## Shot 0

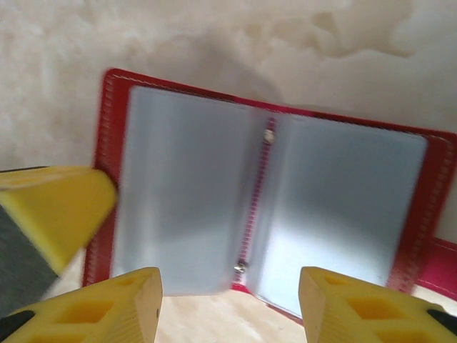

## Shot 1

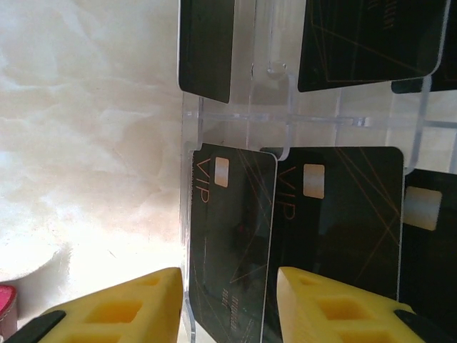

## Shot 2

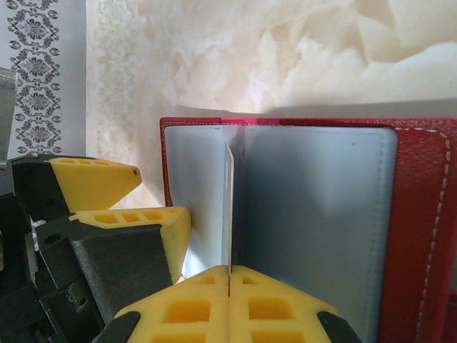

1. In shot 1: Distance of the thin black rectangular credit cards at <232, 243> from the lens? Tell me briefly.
Approximately 105 millimetres.
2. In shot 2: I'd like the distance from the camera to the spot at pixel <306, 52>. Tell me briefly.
100 millimetres, roughly.
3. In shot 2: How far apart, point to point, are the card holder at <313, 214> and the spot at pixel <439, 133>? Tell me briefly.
About 41 millimetres, straight-line.
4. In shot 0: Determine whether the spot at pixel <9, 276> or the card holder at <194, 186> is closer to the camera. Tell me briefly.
That's the spot at pixel <9, 276>.
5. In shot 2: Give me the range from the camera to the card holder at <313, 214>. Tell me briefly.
It's 92 millimetres away.
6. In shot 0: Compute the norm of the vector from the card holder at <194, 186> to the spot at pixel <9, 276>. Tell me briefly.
It comes to 73 millimetres.
